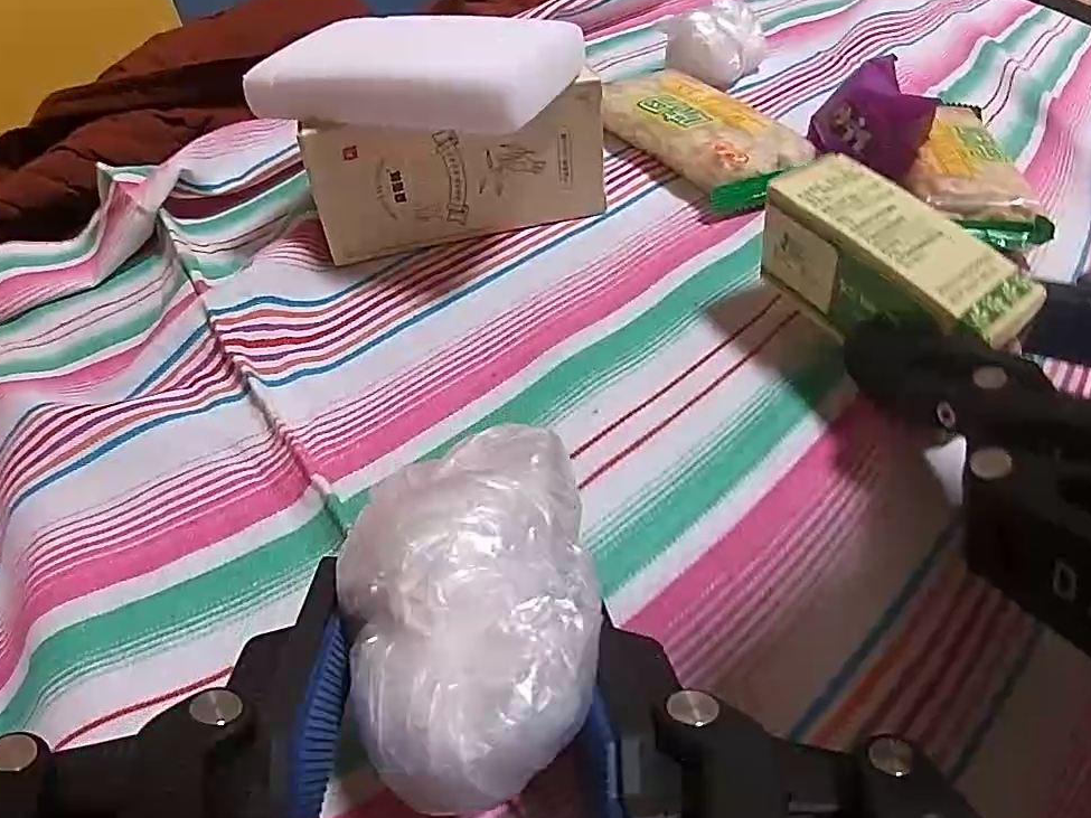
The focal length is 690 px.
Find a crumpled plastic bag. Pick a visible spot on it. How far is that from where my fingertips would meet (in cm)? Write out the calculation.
Where the fingertips would meet: pixel (450, 572), depth ≈ 13.1 cm
Crumpled plastic bag: pixel (473, 620), depth ≈ 8.4 cm
Ahead = object depth - fingertip depth = 8.4 - 13.1 = -4.7 cm
Right of the fingertips ≈ 0.3 cm
Down from the fingertips ≈ -0.6 cm
Total distance = sqrt(ahead^2 + right^2 + down^2) = sqrt((-4.7)^2 + 0.3^2 + (-0.6)^2) = 4.7 cm
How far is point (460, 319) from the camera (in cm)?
19.8
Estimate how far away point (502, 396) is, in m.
0.171
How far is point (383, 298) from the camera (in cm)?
21.2
